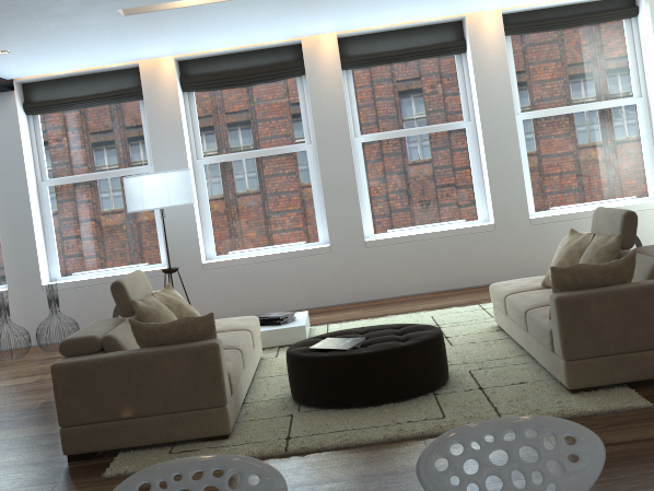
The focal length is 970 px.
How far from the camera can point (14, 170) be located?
10816 mm

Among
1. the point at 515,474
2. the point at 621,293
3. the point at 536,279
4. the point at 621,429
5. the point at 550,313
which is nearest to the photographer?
the point at 515,474

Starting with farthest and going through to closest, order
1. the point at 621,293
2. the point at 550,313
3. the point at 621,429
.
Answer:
the point at 550,313 > the point at 621,293 > the point at 621,429

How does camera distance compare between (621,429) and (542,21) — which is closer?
(621,429)

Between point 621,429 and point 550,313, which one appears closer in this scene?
point 621,429

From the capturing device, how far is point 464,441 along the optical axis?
7.54ft

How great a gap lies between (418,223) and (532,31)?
2535mm

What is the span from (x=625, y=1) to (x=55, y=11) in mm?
6614

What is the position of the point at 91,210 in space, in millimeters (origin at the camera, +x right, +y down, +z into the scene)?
(-2734, -407, 11179)

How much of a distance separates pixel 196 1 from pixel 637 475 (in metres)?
5.25

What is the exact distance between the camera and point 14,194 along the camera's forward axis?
10834mm

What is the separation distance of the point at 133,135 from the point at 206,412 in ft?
20.0

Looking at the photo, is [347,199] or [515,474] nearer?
[515,474]

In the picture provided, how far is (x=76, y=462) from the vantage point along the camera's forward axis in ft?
18.8

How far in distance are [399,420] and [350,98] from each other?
6.10 m

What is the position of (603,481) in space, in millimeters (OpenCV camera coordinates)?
(1178, 1005, 4246)

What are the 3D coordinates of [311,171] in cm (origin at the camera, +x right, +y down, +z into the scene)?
(-18, -86, 1112)

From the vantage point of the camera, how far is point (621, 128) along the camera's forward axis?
11067 millimetres

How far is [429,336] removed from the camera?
6241 millimetres

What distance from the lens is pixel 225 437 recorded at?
18.8 ft

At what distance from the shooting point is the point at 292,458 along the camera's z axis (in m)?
5.21

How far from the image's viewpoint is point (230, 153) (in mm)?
11159

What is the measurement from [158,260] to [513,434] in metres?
6.82
